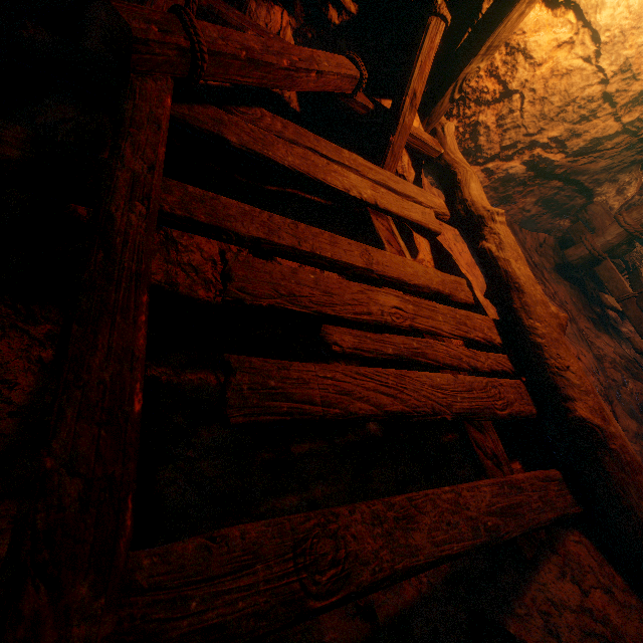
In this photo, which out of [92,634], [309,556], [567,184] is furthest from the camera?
[567,184]

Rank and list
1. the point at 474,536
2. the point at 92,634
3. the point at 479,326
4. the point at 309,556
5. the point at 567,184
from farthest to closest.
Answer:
the point at 567,184, the point at 479,326, the point at 474,536, the point at 309,556, the point at 92,634

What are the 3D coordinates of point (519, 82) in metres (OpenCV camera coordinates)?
(2.06, -2.48, 3.34)

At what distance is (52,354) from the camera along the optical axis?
126cm

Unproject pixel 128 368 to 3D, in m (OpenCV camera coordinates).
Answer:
(-0.46, 0.11, 0.76)

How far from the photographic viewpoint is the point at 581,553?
1.69 m

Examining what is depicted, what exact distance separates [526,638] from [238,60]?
303 cm

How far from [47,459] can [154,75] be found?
152cm

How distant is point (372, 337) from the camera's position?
1.60 meters

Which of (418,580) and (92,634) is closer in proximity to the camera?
(92,634)

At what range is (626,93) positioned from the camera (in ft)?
11.4

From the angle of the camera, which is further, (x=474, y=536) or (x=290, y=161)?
(x=290, y=161)

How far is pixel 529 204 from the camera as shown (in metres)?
4.97

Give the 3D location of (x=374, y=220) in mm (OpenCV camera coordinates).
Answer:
(381, -729, 2322)

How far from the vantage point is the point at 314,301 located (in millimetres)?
1501

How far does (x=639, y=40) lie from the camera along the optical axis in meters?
3.06

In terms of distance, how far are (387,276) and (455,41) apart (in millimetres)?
2614

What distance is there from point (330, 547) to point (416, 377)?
874 mm

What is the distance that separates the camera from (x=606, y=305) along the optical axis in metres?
4.57

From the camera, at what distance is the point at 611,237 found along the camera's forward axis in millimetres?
4684

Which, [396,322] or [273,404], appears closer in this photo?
[273,404]

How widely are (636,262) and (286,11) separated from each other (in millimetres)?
6429

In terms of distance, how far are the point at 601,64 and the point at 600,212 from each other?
258 cm
